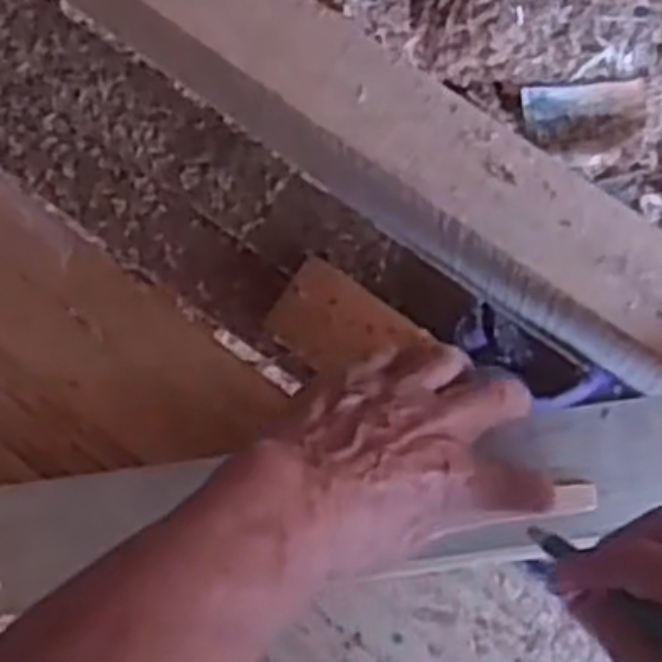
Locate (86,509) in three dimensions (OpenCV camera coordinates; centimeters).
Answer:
(-12.4, 9.0, 59.8)

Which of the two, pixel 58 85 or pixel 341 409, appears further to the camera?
pixel 58 85

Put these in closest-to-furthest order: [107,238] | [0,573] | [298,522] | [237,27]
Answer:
[298,522] → [0,573] → [237,27] → [107,238]

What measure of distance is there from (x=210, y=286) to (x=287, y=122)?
12.9 centimetres

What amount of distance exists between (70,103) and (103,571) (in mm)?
492

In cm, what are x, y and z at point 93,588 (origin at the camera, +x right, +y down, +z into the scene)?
(-7.2, 7.8, 35.8)

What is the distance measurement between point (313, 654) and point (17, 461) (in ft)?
0.623

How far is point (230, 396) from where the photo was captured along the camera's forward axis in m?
0.639

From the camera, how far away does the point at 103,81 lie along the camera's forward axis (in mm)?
788

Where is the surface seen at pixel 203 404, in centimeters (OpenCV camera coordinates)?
(-6.9, 4.0, 63.5)

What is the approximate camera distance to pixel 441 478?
1.645 feet

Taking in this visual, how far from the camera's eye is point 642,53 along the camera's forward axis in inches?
38.92

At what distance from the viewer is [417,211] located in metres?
0.669

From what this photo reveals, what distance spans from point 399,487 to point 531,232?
196mm

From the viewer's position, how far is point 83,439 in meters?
0.634

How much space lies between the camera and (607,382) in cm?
69.6

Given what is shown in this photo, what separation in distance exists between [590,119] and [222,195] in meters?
0.405

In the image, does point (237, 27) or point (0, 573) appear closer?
point (0, 573)

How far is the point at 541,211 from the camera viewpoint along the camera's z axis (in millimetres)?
628

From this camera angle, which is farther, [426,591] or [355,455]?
[426,591]

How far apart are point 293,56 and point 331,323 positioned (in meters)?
0.161

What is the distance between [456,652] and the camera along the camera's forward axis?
23.29 inches

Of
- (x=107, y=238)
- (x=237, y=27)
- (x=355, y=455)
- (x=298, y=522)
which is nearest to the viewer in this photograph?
(x=298, y=522)
